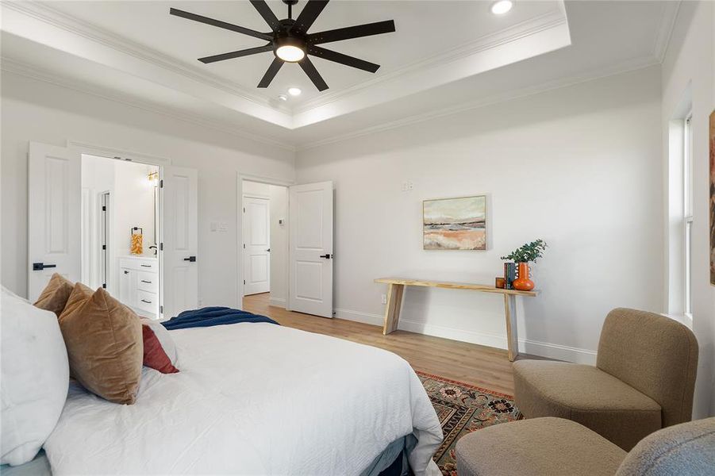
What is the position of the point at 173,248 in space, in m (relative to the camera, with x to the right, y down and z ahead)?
(-2.21, 0.13, 4.18)

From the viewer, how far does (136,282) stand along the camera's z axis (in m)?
5.16

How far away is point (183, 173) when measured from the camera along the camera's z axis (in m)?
4.29

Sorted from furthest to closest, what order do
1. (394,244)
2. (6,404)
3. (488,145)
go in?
(394,244), (488,145), (6,404)

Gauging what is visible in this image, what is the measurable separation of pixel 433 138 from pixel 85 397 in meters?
4.08

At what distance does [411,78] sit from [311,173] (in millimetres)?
2405

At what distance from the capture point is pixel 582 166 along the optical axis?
132 inches

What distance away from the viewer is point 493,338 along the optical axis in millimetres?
3844

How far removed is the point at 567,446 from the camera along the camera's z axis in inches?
48.8

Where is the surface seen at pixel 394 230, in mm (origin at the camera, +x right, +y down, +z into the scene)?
(490, -101, 4688)

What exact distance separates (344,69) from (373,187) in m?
1.66

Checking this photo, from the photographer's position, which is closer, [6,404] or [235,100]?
[6,404]

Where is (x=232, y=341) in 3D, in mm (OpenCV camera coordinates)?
(-669, 553, 1862)

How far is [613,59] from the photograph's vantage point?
307 centimetres

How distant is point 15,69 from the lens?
316 centimetres

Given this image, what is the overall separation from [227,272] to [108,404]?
3.85m

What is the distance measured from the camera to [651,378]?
1649 millimetres

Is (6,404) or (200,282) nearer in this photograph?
(6,404)

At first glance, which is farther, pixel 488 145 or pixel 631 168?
pixel 488 145

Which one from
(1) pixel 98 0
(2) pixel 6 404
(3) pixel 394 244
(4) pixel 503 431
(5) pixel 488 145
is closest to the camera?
(2) pixel 6 404

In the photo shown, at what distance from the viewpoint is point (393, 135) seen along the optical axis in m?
4.71

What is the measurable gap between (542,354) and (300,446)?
129 inches

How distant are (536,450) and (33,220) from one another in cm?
419
